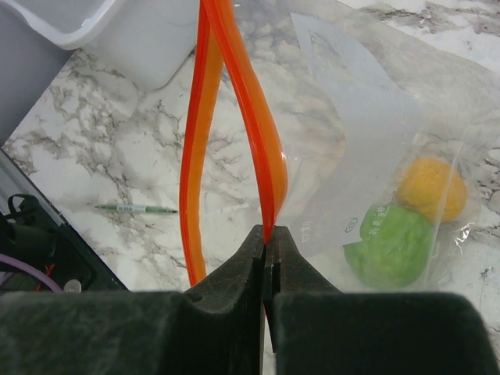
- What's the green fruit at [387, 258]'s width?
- Roughly 6.5 cm.
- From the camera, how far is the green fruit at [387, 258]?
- Its depth is about 29.6 cm.
